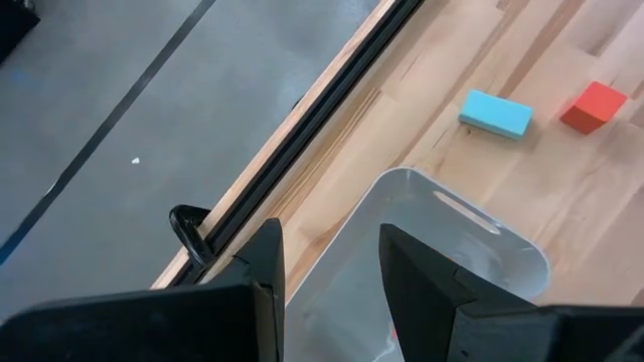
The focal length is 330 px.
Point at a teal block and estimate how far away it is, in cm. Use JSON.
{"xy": [490, 112], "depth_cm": 31.5}
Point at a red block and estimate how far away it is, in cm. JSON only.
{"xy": [594, 110], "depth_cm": 27.9}
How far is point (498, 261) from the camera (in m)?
0.294
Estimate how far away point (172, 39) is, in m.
1.654
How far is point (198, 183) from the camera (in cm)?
144.5
